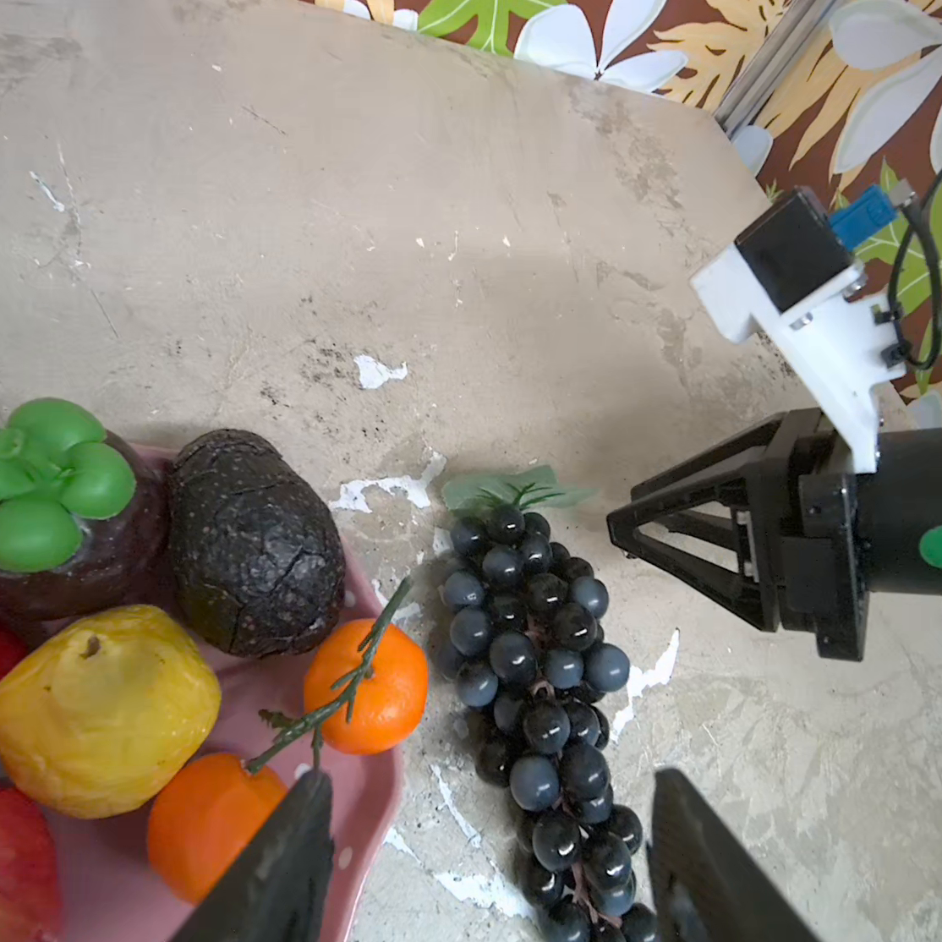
Centring the pink dish at [121, 909] horizontally in the photo means moving it to the right.
Vertical direction in the photo, the pink dish at [121, 909] to the green-topped mangosteen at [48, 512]: up.
Sideways direction for the green-topped mangosteen to reach alignment with the gripper, in image terms: right.
